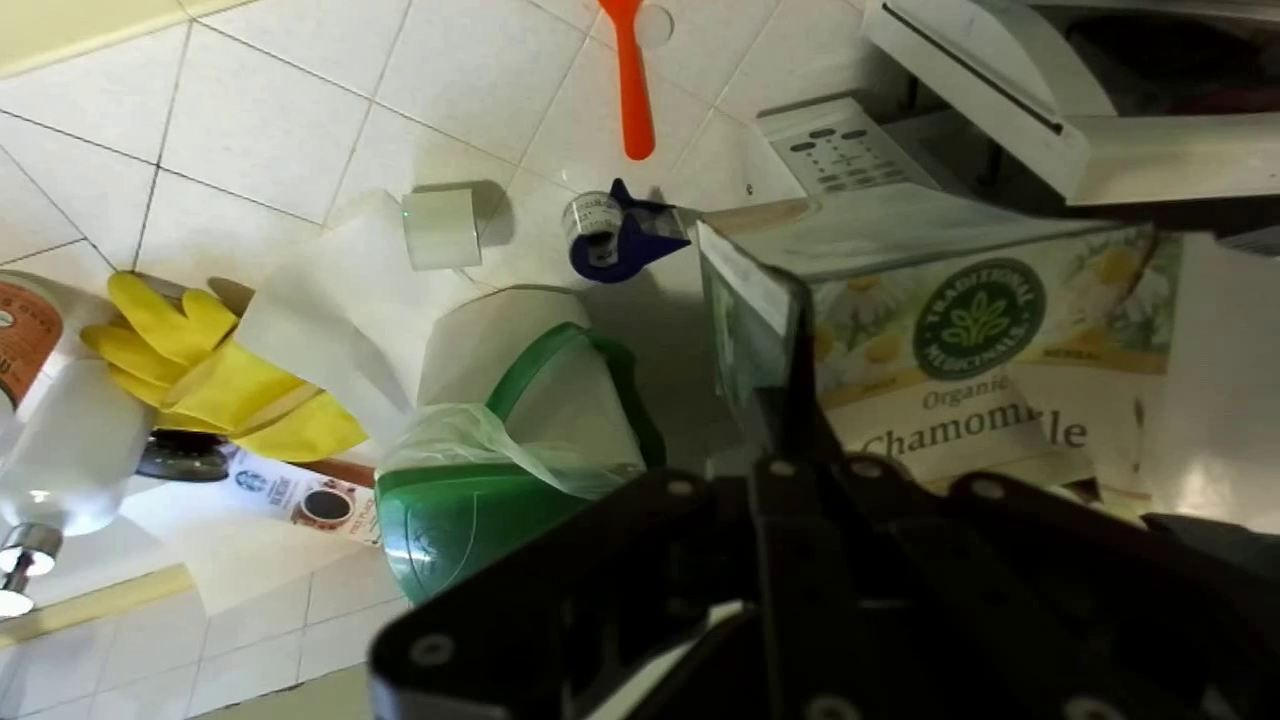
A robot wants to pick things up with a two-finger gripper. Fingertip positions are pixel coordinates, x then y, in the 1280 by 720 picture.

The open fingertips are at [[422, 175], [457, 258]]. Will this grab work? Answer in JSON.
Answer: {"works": false, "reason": "blocked"}

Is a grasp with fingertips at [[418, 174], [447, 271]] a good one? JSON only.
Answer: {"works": false, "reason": "blocked"}

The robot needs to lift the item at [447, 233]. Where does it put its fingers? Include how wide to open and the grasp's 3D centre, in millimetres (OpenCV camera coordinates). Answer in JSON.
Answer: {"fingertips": [[396, 251], [488, 192]], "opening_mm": 84, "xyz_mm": [-151, -104, 543]}

